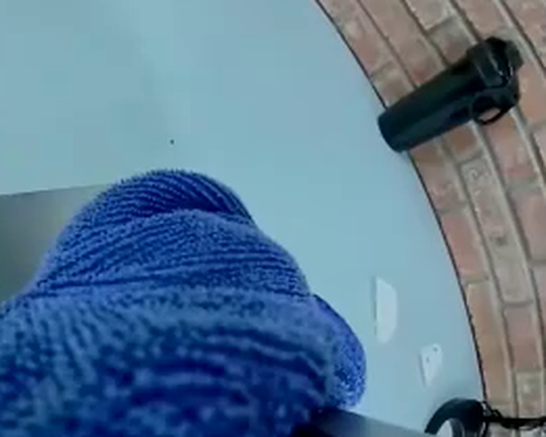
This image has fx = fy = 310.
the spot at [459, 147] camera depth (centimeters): 47.2
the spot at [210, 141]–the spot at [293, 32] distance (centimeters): 27.2
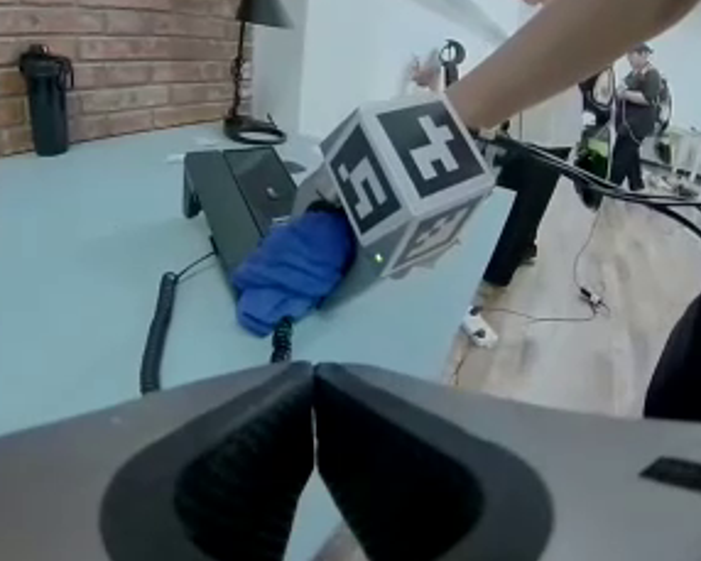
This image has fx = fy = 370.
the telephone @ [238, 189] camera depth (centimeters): 38.2
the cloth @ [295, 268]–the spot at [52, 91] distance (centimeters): 62.3
